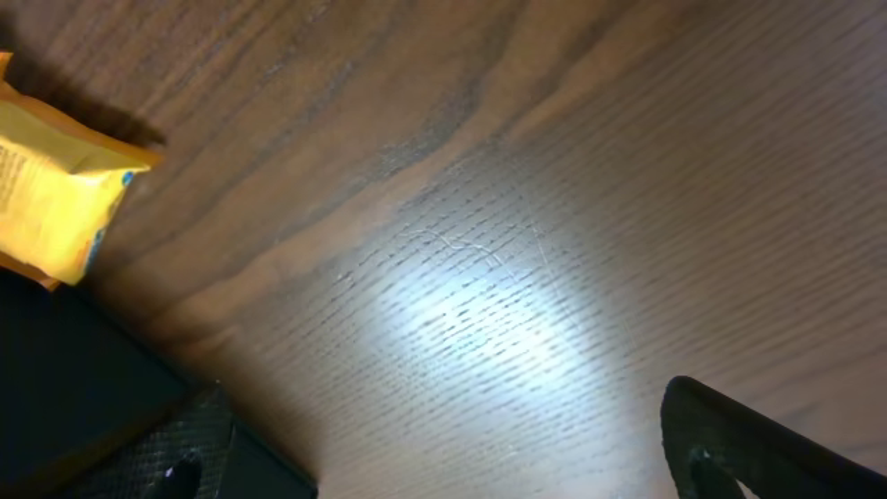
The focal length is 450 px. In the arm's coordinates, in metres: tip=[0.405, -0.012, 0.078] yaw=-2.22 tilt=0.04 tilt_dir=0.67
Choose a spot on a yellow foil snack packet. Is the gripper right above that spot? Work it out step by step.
Yellow foil snack packet: pixel (69, 167)
Where the gripper would land: (448, 243)
Error right in the image ≈ -0.122 m
Error up in the image ≈ 0.035 m
Image right, in the arm's axes = (cos(yaw), sin(yaw)) = (cos(-2.22), sin(-2.22)) = (-0.605, -0.797)
Image up, in the arm's axes = (-sin(yaw), cos(yaw)) = (0.797, -0.605)
Move = error right · image right + error up · image up = -0.122 · (-0.605, -0.797) + 0.035 · (0.797, -0.605) = (0.102, 0.076) m
Target = tip + move = (0.405, -0.012) + (0.102, 0.076) = (0.507, 0.064) m
Distance to move = √(0.102² + 0.076²) = 0.127 m
Lined up (within 0.02 m)? 0.127 ≥ 0.02, so no
